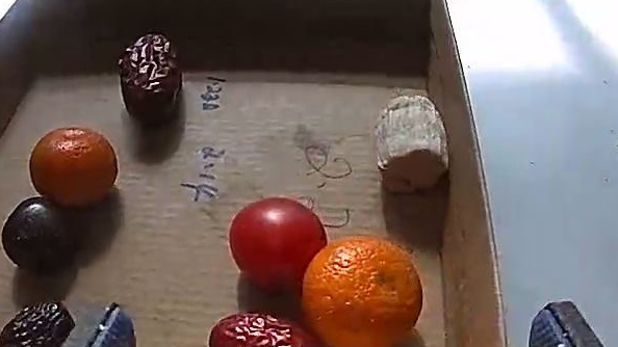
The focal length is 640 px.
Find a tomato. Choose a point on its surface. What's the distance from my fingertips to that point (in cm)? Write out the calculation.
Where the fingertips would meet: at (332, 304), depth: about 13.1 cm
Tomato: at (275, 237), depth: about 19.4 cm
Forward = object depth - fingertip depth = 19.4 - 13.1 = 6.3 cm
Right of the fingertips: about -1.8 cm
Down from the fingertips: about -0.4 cm
Total distance = sqrt(forward^2 + right^2 + down^2) = sqrt(6.3^2 + (-1.8)^2 + (-0.4)^2) = 6.6 cm
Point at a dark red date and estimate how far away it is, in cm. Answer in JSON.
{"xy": [148, 69], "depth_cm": 25.6}
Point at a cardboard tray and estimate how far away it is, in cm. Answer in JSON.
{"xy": [292, 59], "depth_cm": 29.6}
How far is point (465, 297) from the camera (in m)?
0.189
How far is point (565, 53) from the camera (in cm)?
30.1
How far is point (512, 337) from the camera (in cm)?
19.7
